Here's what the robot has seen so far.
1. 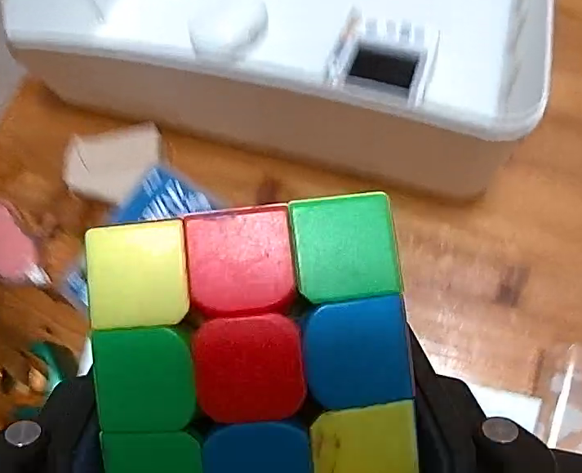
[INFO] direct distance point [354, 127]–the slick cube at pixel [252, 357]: 151 millimeters
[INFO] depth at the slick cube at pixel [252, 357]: 76 millimeters
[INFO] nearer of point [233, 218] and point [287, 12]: Point [233, 218]
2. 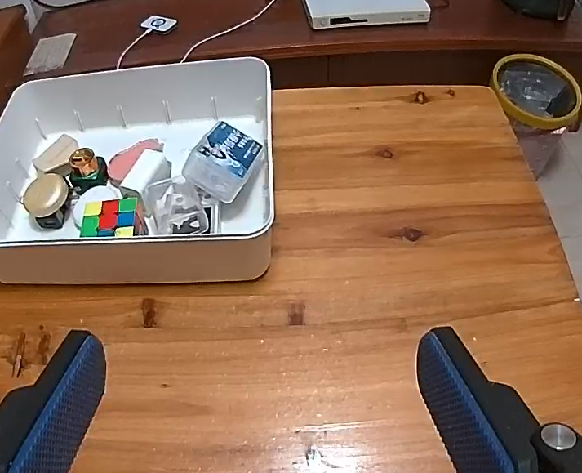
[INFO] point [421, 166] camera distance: 528 millimeters
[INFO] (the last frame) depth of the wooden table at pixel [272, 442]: 371 millimeters
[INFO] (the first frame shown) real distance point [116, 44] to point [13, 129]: 154 millimeters
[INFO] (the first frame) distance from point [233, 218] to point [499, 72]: 246 millimeters
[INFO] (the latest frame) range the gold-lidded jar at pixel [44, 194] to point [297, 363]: 301 millimeters
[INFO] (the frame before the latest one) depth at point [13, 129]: 313 millimeters
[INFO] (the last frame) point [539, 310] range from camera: 426 millimeters
